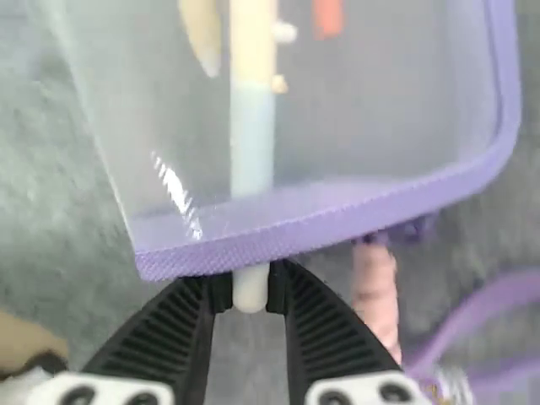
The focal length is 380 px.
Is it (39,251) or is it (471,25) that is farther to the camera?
(39,251)

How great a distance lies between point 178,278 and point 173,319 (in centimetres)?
1.6

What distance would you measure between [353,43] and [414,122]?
3.3cm

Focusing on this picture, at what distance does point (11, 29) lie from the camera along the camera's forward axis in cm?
12.9

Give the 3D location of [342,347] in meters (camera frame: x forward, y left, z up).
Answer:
(0.090, -0.015, -0.034)

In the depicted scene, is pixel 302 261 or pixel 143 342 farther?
pixel 302 261

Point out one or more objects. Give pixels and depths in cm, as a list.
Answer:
- long white pen (251, 294): 12.1 cm

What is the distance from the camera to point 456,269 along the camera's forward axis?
0.141 meters

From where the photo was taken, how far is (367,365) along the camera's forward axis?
84mm

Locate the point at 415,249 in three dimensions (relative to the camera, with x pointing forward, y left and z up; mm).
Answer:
(140, -51, -17)

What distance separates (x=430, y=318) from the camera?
14.6cm

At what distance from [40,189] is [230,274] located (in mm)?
81

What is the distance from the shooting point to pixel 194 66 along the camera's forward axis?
0.423 ft

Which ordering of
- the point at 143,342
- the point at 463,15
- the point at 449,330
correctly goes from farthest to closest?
the point at 449,330
the point at 463,15
the point at 143,342

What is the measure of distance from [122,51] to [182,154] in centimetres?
4.0

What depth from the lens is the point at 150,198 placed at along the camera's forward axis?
14.1cm

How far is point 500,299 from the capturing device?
0.470 ft

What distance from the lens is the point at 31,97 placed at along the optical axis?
0.134 meters
